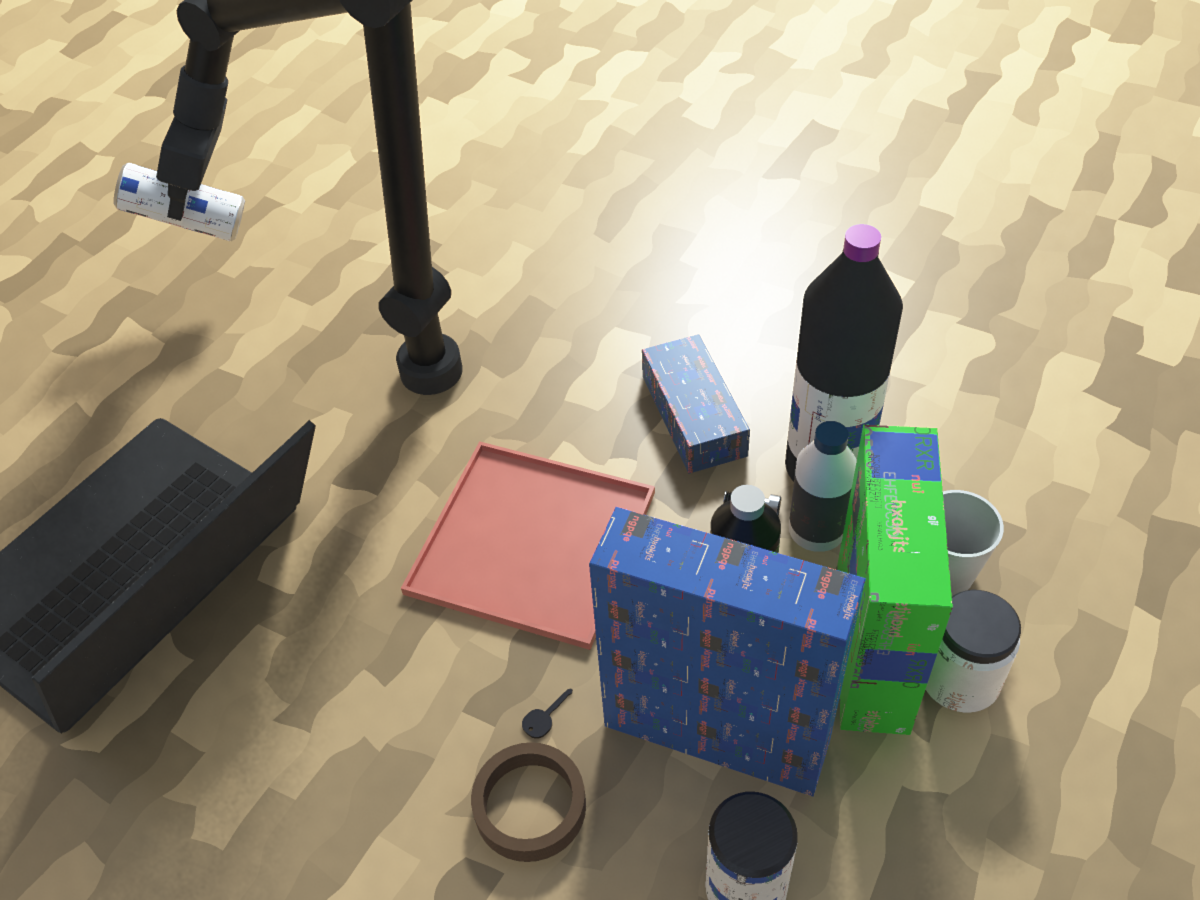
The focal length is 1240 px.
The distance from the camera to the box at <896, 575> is 3 ft.
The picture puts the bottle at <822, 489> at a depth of 4 ft.
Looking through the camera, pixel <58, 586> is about 4 ft away.
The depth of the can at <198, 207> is 5 ft.
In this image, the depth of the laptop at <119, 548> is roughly 4 ft.
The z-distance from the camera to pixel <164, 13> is 6 ft.
